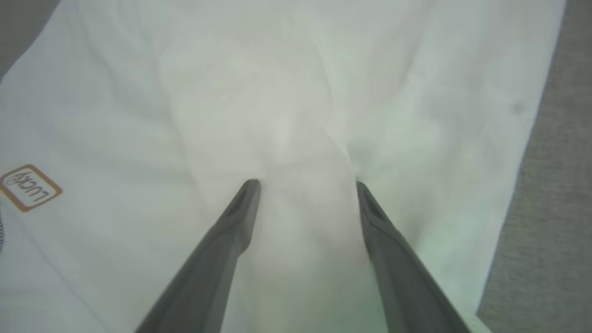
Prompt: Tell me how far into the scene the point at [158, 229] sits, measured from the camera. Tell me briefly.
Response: Looks like 11.5 cm.

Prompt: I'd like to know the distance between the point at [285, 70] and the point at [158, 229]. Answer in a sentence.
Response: My estimate is 10.5 cm.

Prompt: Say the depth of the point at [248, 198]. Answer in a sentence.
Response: It's 9.0 cm away.

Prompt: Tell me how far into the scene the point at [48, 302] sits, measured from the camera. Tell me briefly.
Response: Approximately 12.1 cm.

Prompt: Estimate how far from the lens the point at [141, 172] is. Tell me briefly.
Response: Somewhere near 12.2 cm.

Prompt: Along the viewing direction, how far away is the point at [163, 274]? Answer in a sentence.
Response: I'd say 11.2 cm.

